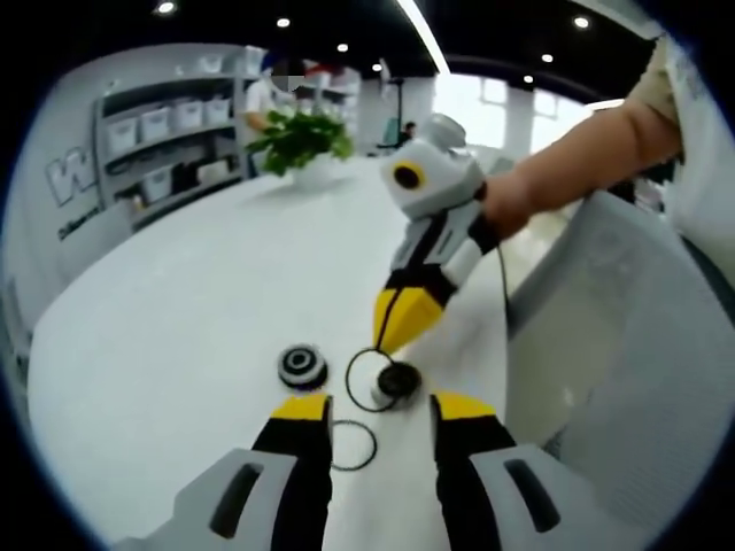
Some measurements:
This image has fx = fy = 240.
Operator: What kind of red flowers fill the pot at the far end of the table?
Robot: The pot holds a plant with green leaves, and no red flowers can be seen on it.
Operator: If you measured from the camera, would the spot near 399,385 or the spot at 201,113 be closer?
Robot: spot near 399,385
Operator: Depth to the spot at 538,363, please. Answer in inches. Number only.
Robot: 47.1
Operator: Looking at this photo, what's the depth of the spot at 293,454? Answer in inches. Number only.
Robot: 2.5
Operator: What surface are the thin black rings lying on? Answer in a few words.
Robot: A white tabletop
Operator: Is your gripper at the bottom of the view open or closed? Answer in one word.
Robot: Open
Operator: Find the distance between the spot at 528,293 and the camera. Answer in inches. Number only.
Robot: 10.1
